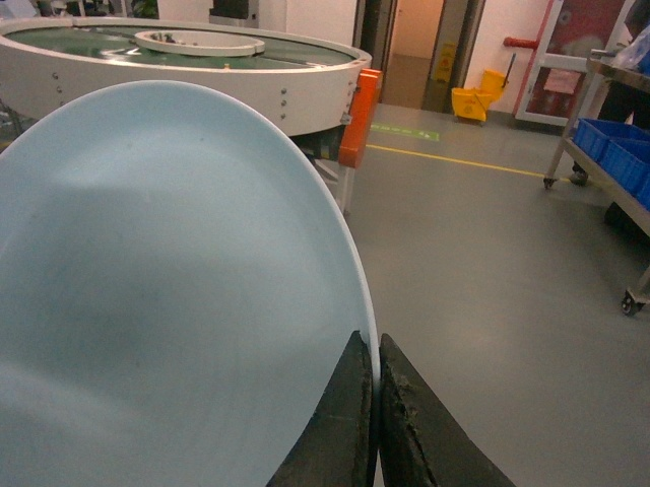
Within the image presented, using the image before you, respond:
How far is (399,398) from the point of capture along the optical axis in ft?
0.25

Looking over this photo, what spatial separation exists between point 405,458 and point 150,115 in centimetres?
12.9

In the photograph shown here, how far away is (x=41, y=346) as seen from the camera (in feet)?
0.47

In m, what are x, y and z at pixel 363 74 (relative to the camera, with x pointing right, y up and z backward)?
(0.138, 0.738, -1.674)

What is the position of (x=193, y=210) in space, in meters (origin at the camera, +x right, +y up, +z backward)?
(-0.045, 0.014, -0.135)

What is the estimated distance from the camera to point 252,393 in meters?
0.12

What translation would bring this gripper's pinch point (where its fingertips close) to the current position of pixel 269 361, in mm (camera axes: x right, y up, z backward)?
(-26, -8, -16)

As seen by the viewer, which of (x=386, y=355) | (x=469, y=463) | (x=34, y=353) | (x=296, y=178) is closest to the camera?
(x=469, y=463)

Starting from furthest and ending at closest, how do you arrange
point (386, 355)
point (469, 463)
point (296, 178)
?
point (296, 178) > point (386, 355) > point (469, 463)

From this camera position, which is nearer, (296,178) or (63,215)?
(296,178)

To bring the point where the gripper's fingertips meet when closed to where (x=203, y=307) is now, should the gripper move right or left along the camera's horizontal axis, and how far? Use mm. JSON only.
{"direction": "left", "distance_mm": 49}

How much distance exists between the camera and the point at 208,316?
0.13 metres

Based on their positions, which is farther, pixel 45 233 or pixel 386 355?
pixel 45 233

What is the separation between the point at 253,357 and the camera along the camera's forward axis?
0.391ft

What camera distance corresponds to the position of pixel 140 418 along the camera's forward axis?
0.13 m

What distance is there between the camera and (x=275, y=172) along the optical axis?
0.401 ft

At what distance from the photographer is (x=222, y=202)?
13.1 cm

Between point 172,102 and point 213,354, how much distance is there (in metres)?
0.08

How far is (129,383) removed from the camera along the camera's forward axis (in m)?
0.13

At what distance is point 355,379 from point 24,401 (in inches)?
4.86

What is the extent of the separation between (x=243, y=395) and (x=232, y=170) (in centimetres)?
6.9

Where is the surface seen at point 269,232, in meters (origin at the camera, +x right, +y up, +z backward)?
(-0.018, 0.006, -0.123)

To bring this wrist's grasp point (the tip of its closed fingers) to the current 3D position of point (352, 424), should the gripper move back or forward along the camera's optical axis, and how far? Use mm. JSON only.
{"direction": "back", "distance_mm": 32}

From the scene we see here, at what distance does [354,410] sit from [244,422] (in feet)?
0.18

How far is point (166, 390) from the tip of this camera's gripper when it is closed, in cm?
7.0

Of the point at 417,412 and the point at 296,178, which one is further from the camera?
the point at 296,178

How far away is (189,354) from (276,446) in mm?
45
